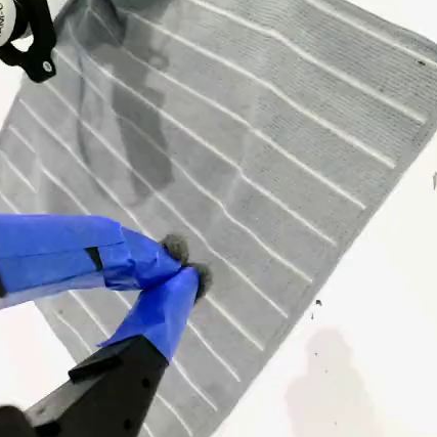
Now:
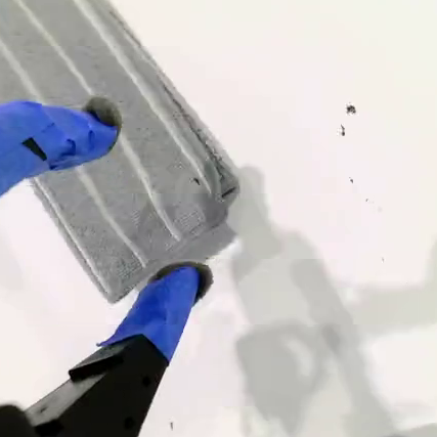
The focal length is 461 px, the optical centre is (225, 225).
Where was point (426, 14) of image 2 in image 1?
[386, 285]
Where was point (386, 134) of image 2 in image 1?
[354, 363]
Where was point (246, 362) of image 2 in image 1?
out of view
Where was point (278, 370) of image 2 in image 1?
out of view
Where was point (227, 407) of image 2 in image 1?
out of view
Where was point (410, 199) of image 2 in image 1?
[369, 419]
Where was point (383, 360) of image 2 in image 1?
out of view
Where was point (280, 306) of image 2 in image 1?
out of view
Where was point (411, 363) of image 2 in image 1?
out of view
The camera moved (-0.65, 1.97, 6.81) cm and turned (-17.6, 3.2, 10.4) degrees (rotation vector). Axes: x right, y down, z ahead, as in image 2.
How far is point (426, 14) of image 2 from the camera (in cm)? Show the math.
In image 1: (386, 285)
Lens distortion: small
Corrected for the turn = (386, 285) rotated by (17.6, -3.2, -10.4) degrees = (355, 115)
Parallax in y = 115 − 14 = 101 px
Pixels from centre = 115 − 225 = -110 px
Depth = (focal length × move down − pixels from centre × move ahead) / parallax = (461 × 1.97 − (-110) × 6.81) / 101 = (908.17 − (-749.1)) / 101 = 1657.27 / 101 = 16.4 cm
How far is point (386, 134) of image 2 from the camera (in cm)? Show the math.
In image 1: (354, 363)
Lens distortion: small
Corrected for the turn = (354, 363) rotated by (17.6, -3.2, -10.4) degrees = (332, 196)
Parallax in y = 196 − 134 = 62 px
Pixels from centre = 196 − 225 = -29 px
Depth = (focal length × move down − pixels from centre × move ahead) / parallax = (461 × 1.97 − (-29) × 6.81) / 62 = (908.17 − (-197.49)) / 62 = 1105.66 / 62 = 17.8 cm
